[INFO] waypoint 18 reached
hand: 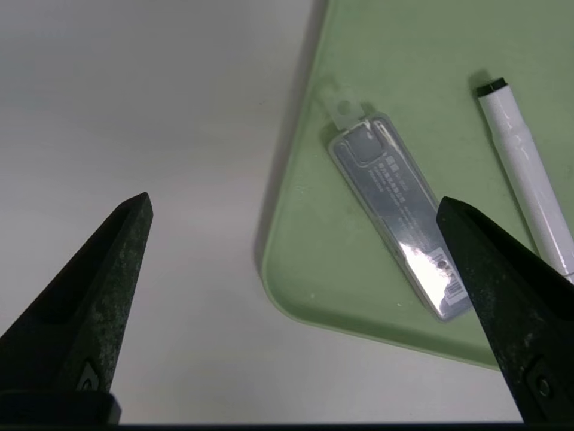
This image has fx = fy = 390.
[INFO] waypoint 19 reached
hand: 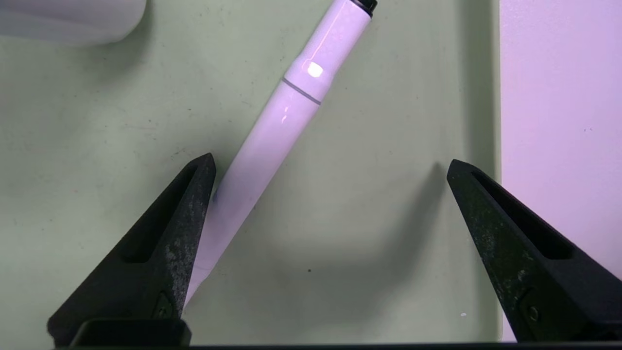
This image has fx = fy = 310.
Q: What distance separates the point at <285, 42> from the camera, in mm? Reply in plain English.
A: The point at <285, 42> sits 114 millimetres from the camera.
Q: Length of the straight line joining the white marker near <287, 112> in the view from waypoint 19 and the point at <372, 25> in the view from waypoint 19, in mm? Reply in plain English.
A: Measured in 3D, the distance from the white marker near <287, 112> in the view from waypoint 19 to the point at <372, 25> in the view from waypoint 19 is 46 millimetres.
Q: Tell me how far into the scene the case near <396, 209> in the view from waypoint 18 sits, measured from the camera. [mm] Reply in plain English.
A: The range from the camera to the case near <396, 209> in the view from waypoint 18 is 219 millimetres.
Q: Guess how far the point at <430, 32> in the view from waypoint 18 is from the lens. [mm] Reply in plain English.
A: The depth of the point at <430, 32> in the view from waypoint 18 is 218 millimetres.
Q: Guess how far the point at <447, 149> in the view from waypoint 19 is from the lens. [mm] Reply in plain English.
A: Measured from the camera, the point at <447, 149> in the view from waypoint 19 is 133 millimetres away.
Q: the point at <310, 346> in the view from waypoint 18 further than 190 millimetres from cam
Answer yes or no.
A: yes
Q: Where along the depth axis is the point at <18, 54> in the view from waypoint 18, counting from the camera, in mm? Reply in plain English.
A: By my estimate, the point at <18, 54> in the view from waypoint 18 is 212 millimetres from the camera.
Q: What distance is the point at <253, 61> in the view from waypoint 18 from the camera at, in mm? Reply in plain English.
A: The point at <253, 61> in the view from waypoint 18 appears at a camera distance of 219 millimetres.
